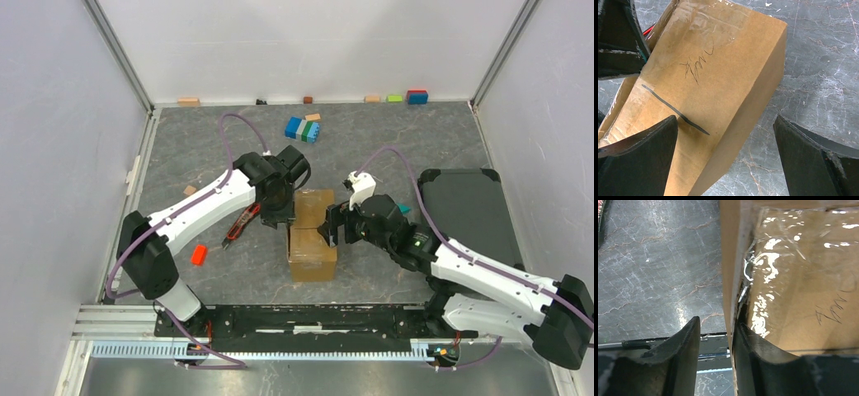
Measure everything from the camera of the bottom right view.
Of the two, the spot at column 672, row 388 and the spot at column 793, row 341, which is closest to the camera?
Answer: The spot at column 672, row 388.
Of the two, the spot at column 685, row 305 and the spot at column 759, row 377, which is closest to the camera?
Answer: The spot at column 759, row 377.
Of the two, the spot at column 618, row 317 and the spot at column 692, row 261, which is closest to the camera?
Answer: The spot at column 692, row 261.
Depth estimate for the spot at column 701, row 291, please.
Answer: 285 mm.
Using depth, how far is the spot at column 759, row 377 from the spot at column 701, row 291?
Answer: 233 mm.
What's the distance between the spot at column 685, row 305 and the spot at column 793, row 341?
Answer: 203 mm.
